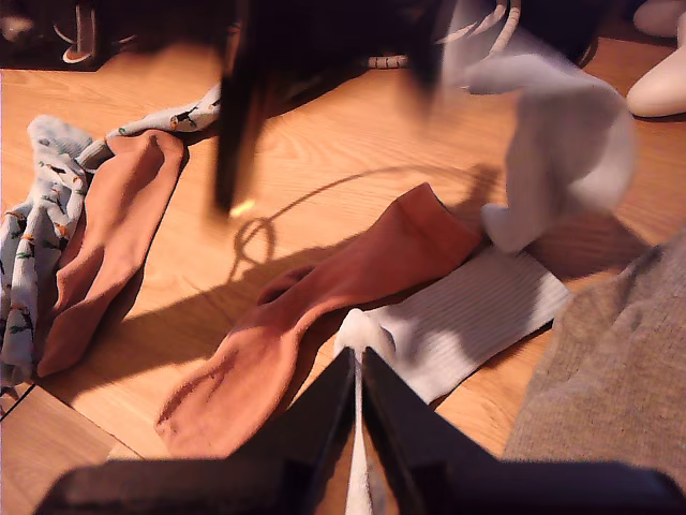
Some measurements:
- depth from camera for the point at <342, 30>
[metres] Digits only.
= 0.167
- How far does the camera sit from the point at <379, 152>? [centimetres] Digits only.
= 43.9
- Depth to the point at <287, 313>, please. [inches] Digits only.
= 13.1
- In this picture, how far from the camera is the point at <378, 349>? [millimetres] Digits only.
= 304
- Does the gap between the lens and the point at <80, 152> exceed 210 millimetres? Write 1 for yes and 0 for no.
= 1
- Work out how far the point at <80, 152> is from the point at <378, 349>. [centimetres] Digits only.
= 36.3
